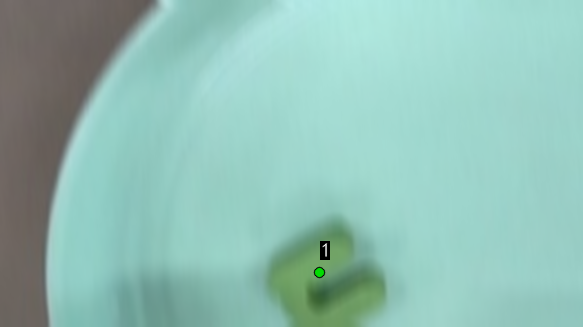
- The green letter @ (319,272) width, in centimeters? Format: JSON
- {"estimate_cm": 2.1}
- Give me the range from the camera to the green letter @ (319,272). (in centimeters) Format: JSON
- {"estimate_cm": 20.9}
